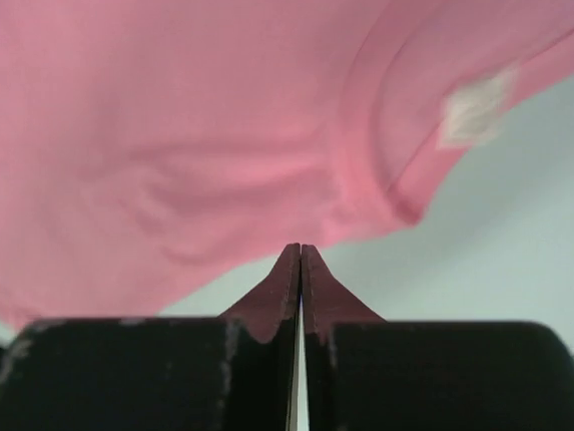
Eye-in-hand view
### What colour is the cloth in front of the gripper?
The cloth is pink.

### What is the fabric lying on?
A pale, flat surface

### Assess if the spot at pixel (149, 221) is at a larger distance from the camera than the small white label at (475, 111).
yes

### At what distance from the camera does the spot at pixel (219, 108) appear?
approximately 22.4 cm

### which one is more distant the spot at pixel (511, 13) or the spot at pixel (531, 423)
the spot at pixel (511, 13)

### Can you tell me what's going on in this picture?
A blurry close-up shows a piece of pink fabric with a whitish tag lying on a pale surface, with dark gripper fingers at the bottom.

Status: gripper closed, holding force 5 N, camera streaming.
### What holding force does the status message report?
5 N

